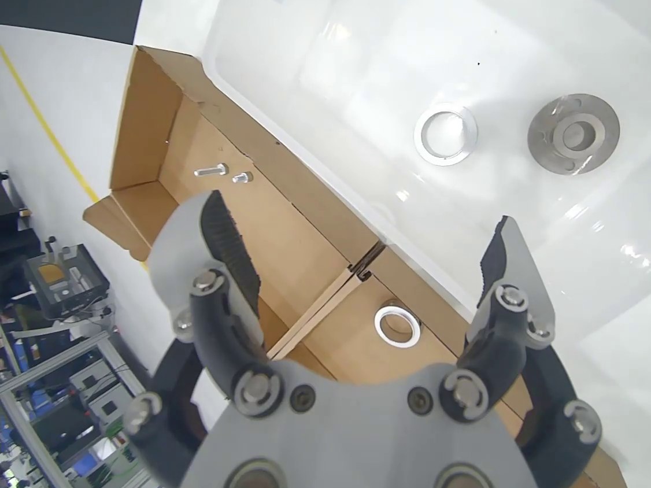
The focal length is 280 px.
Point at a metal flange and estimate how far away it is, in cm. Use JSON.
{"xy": [574, 135], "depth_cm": 17.7}
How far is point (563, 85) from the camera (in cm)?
18.8
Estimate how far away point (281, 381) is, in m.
0.061
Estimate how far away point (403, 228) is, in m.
0.266
